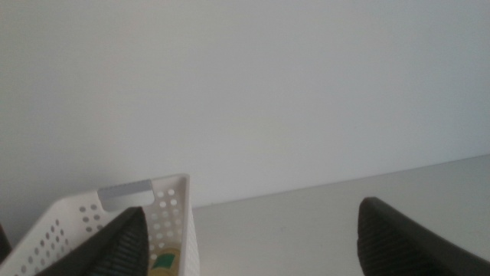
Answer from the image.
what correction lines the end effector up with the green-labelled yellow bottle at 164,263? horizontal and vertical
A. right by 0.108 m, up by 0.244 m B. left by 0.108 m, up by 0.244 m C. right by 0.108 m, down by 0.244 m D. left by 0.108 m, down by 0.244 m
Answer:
D.
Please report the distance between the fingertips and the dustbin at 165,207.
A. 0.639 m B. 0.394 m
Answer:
B.
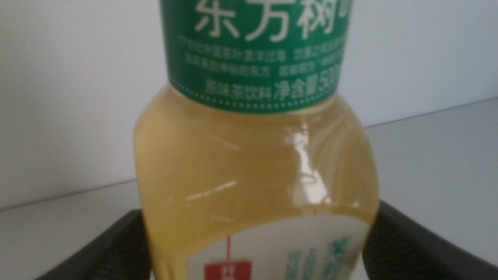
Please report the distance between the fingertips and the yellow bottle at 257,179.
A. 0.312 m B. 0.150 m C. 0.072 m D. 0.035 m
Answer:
B.
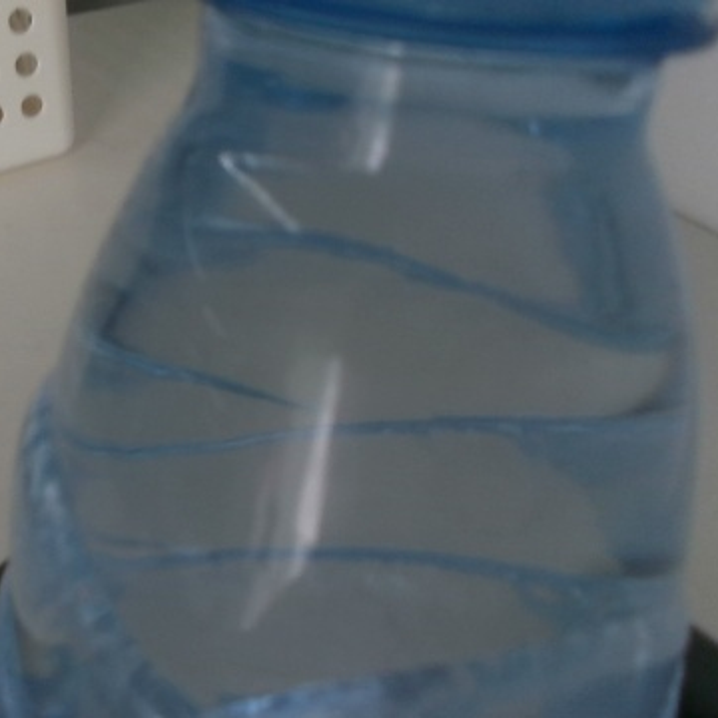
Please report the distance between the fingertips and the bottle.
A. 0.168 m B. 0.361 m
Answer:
A.
